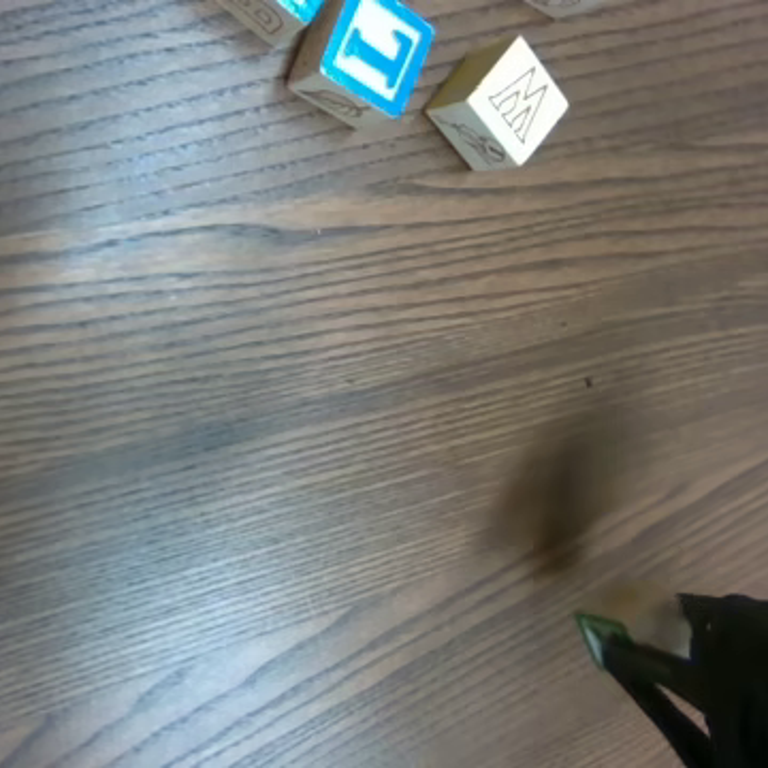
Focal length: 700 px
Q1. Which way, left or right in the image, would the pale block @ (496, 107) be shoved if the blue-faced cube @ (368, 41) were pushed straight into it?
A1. Right

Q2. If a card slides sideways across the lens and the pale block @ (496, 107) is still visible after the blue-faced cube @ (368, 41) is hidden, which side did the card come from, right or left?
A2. Left

